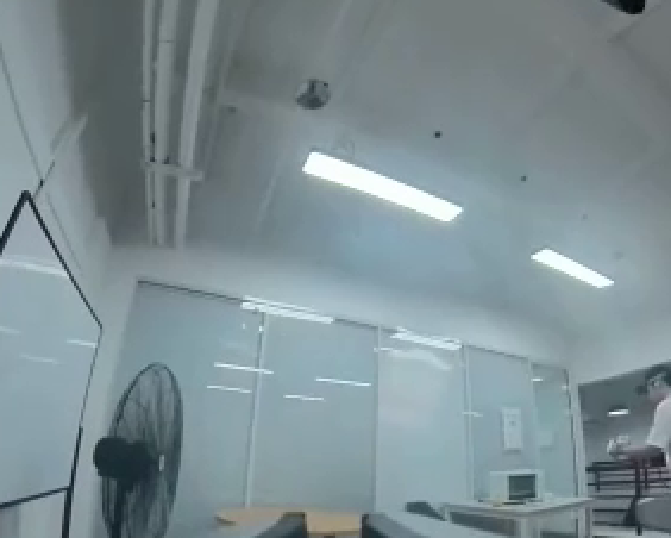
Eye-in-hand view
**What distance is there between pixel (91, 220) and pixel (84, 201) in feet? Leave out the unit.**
0.8

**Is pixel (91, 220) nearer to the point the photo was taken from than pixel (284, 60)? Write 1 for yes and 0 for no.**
1

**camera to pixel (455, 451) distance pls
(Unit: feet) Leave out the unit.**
10.3

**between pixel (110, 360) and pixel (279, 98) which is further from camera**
pixel (279, 98)

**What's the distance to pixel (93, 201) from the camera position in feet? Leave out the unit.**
7.2

